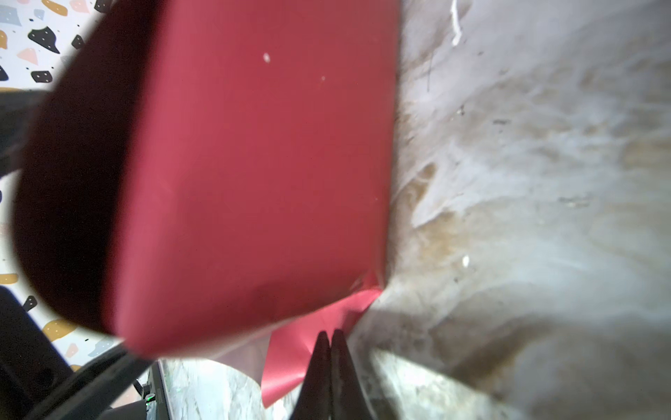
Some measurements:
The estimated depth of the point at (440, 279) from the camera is 74 mm.
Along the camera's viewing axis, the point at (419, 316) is 77 mm out.
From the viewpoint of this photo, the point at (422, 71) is 89 mm away.
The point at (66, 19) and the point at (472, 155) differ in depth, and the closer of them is the point at (472, 155).
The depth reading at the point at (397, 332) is 82 mm.
